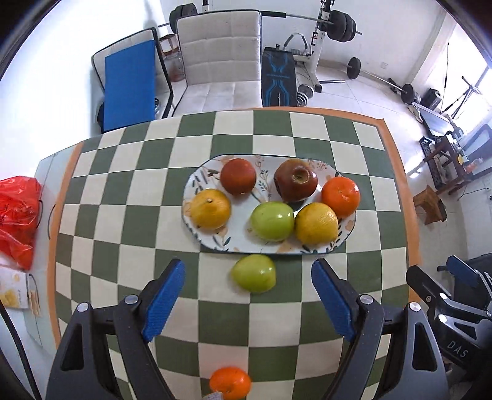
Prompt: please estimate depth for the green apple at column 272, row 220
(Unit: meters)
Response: Approximately 0.241 meters.

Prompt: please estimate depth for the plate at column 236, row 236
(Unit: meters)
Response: Approximately 0.279 meters.

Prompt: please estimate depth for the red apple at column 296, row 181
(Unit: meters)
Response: Approximately 0.250 meters.

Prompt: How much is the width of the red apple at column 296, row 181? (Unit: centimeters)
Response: I'd estimate 5.9 centimeters.

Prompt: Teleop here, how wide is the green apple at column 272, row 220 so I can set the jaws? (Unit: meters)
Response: I'd estimate 0.058 meters.

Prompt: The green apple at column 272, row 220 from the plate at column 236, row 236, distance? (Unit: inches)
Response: I get 2.6 inches.

